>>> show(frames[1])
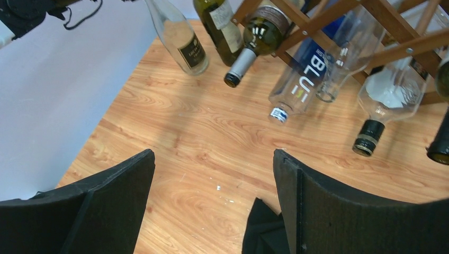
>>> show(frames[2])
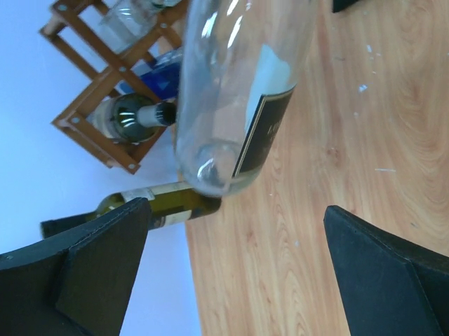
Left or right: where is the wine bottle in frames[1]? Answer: Right.
